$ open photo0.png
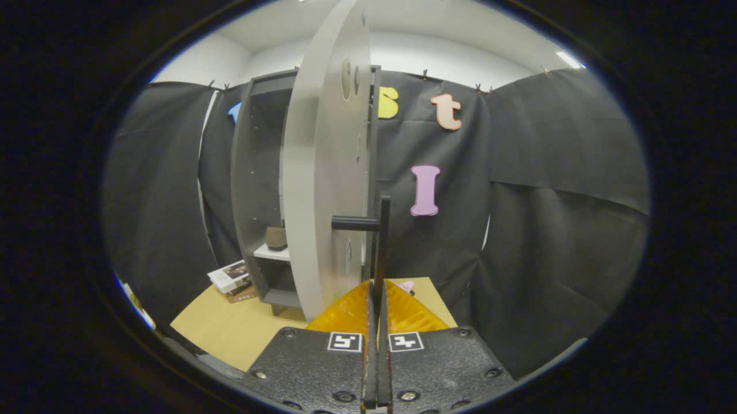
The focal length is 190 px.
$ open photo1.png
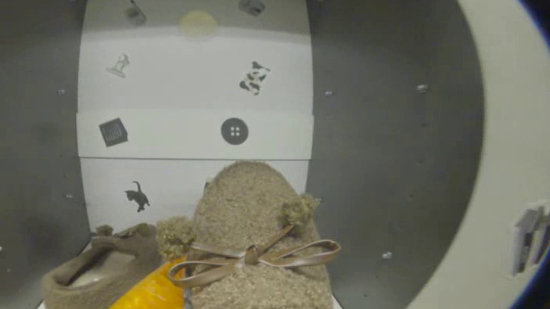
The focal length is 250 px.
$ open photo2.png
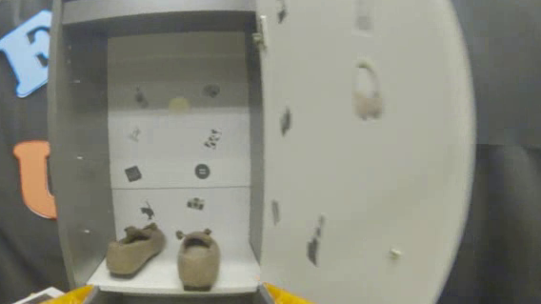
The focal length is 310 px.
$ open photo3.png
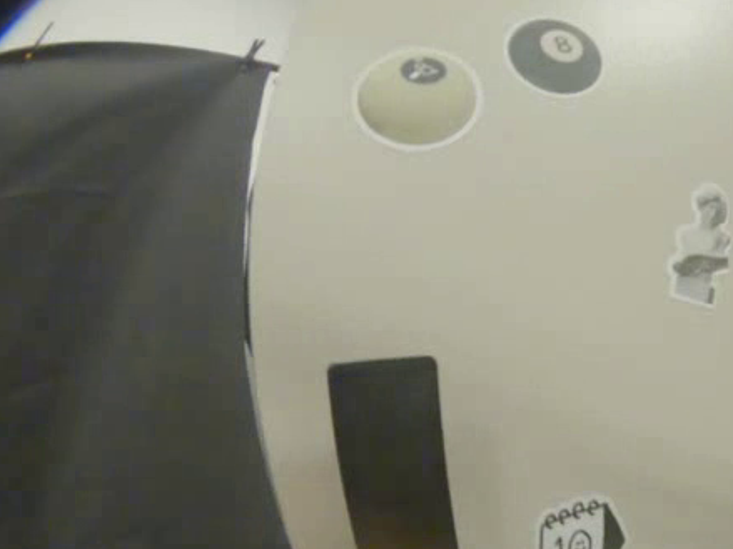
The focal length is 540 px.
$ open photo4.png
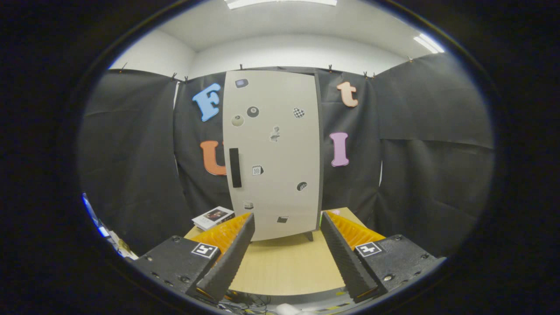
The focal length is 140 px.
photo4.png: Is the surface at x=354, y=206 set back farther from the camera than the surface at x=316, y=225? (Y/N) Y.
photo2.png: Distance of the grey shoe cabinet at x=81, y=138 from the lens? Roughly 51.5 centimetres.
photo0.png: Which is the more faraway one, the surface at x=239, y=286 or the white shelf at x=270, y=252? The surface at x=239, y=286.
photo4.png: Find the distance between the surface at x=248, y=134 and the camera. Roughly 48.8 centimetres.
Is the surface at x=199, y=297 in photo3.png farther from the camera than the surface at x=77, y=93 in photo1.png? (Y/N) Y.
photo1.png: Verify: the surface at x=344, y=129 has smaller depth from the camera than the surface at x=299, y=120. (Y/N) Y.
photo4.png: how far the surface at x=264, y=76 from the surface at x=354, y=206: Roughly 134.7 centimetres.
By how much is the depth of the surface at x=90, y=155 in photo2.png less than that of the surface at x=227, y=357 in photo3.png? 56.0 centimetres.
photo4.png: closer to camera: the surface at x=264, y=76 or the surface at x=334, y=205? The surface at x=264, y=76.
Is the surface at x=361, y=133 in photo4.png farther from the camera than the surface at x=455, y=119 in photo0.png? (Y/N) Y.
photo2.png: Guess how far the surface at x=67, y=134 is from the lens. Roughly 45.0 centimetres.
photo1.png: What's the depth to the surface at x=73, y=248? Roughly 23.6 centimetres.
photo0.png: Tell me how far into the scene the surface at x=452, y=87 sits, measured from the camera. Roughly 84.7 centimetres.
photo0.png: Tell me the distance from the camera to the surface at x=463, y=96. Roughly 86.1 centimetres.
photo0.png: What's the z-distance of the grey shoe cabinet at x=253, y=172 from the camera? Roughly 48.0 centimetres.
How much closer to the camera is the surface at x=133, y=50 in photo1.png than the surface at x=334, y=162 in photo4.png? 84.1 centimetres.
